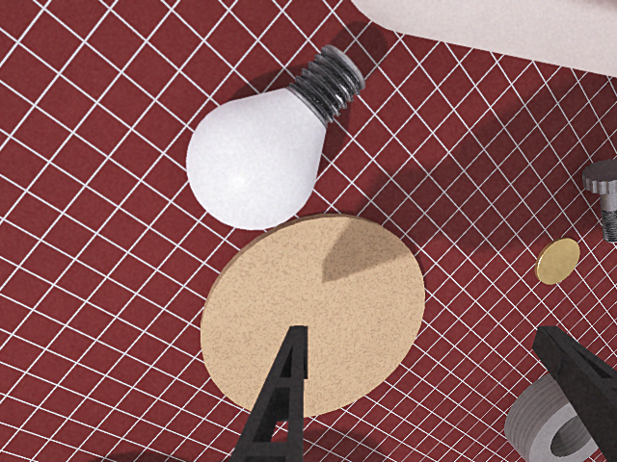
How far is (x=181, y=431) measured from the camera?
0.173 m

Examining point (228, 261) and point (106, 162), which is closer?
point (106, 162)

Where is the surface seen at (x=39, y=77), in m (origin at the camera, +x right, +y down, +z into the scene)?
(-0.074, -0.042, 0.114)

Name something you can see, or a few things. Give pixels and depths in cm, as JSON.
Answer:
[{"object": "coaster", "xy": [322, 292], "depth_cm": 16.3}, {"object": "bolt", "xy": [610, 189], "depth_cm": 17.2}, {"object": "coin", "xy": [557, 260], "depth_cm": 19.9}, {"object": "bulb", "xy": [269, 144], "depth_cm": 10.4}]

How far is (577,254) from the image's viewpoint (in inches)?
7.94

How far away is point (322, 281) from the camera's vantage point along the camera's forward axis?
0.161 m

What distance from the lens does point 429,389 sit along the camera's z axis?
0.688 feet

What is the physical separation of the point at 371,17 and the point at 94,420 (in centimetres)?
17.6

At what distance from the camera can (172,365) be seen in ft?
0.525

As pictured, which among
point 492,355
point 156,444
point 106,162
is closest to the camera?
point 106,162

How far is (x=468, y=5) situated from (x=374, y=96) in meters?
0.071

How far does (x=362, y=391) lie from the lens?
190 mm

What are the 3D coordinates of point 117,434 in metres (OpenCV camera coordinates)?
(-0.076, 0.081, 0.165)

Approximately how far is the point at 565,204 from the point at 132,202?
18.3 centimetres

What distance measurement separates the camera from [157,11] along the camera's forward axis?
116 millimetres

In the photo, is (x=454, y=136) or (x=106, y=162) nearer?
(x=106, y=162)

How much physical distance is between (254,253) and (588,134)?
15.1cm

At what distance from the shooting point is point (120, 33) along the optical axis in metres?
0.115
